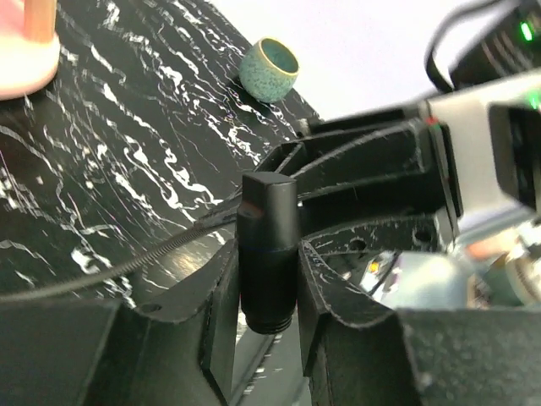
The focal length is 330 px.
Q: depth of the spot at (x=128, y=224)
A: About 39.1 cm.
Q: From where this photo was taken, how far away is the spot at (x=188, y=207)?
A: About 44.9 cm.
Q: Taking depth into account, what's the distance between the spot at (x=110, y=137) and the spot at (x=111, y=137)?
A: About 0.1 cm.
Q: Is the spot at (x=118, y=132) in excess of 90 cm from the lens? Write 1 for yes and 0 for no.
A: 0
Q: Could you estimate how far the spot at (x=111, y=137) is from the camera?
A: About 43.4 cm.
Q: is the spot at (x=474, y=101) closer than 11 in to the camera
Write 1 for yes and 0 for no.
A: 1
